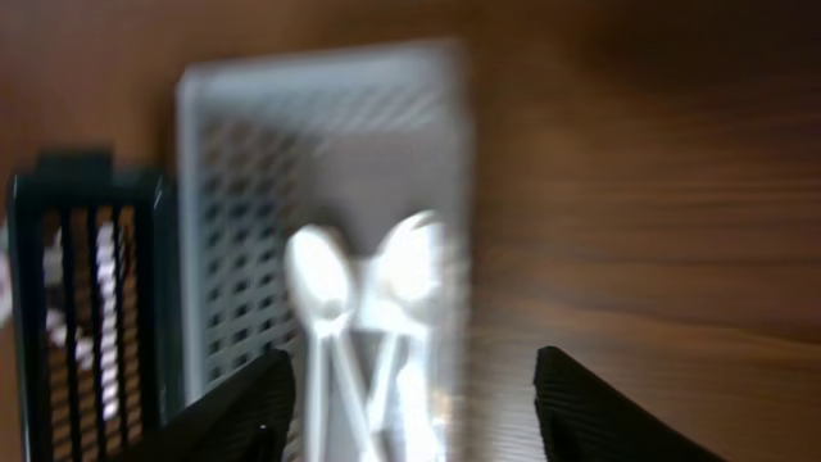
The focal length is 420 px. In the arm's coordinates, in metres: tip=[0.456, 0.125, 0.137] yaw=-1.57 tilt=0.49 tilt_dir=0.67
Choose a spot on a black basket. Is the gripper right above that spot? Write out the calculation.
Black basket: at (93, 217)
Spot straight below the gripper: (491, 279)
Error right in the picture ≈ -0.239 m
Error up in the picture ≈ 0.033 m
Picture right, in the arm's axes = (cos(yaw), sin(yaw)) = (cos(-1.57), sin(-1.57)) = (0.001, -1.000)
Picture up, in the arm's axes = (-sin(yaw), cos(yaw)) = (1.000, 0.001)
Move = error right × picture right + error up × picture up = -0.239 × (0.001, -1.000) + 0.033 × (1.000, 0.001) = (0.033, 0.239) m
Goal = tip + move = (0.456, 0.125) + (0.033, 0.239) = (0.489, 0.364) m
Distance to move = √(0.033² + 0.239²) = 0.241 m
Lined up (within 0.02 m)? 0.241 ≥ 0.02, so no
